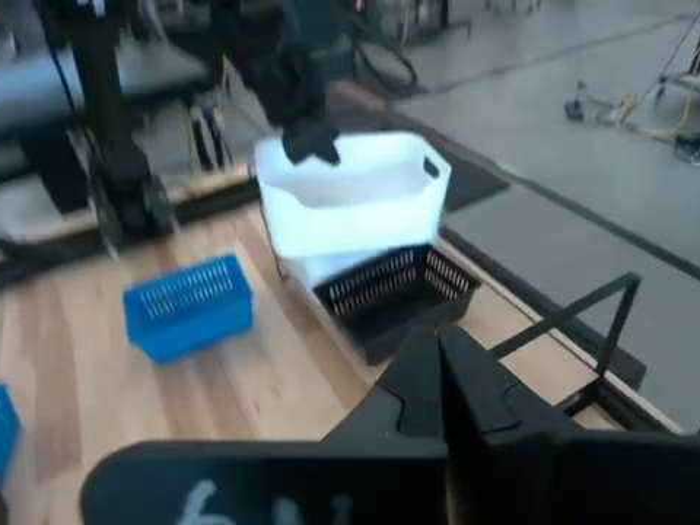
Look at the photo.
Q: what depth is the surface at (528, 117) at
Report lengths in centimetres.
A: Looks like 316.7 cm.
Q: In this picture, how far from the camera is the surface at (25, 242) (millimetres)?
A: Roughly 792 mm.
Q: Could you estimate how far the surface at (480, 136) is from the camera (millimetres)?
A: About 3029 mm.
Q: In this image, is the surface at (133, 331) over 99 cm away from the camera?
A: no
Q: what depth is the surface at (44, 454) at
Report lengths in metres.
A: I'd say 0.528 m.
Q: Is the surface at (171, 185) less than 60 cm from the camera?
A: no
